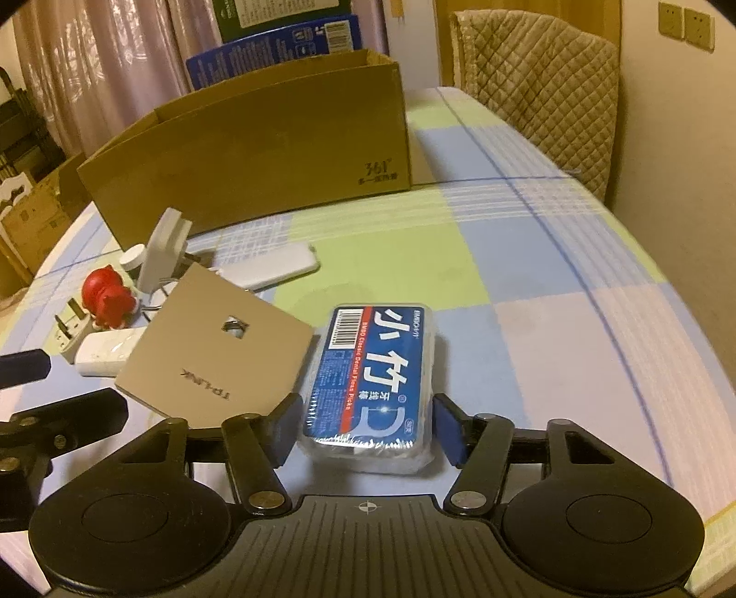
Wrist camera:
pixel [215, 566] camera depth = 4 centimeters
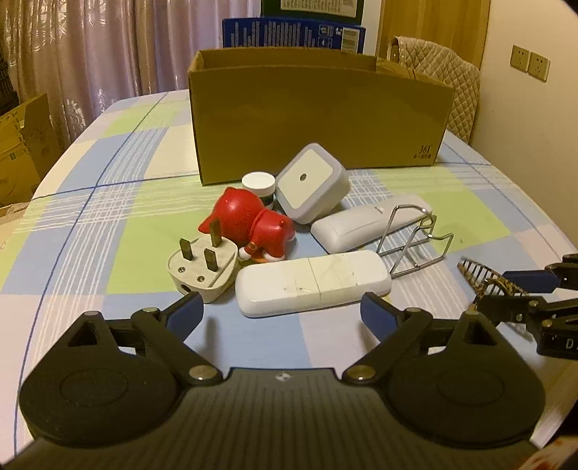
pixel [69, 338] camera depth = 6 centimeters
